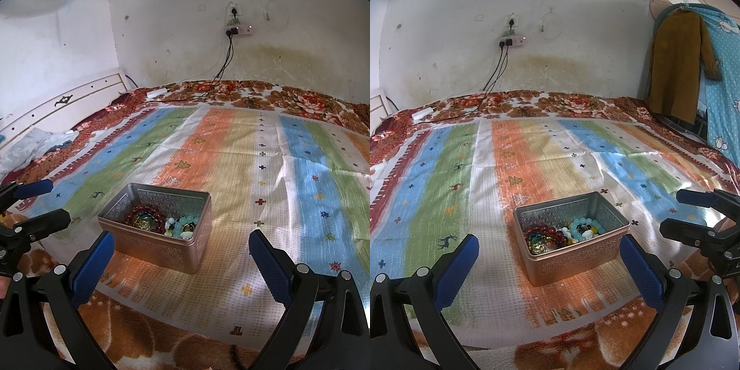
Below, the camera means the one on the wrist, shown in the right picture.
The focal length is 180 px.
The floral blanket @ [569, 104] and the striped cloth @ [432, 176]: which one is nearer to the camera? the striped cloth
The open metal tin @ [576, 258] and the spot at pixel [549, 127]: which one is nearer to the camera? the open metal tin @ [576, 258]
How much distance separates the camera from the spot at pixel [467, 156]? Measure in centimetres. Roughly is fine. ~48 centimetres
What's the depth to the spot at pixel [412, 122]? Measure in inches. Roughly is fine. ~28 inches
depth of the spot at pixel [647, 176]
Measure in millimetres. ~499 millimetres
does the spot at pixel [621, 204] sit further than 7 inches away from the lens yes
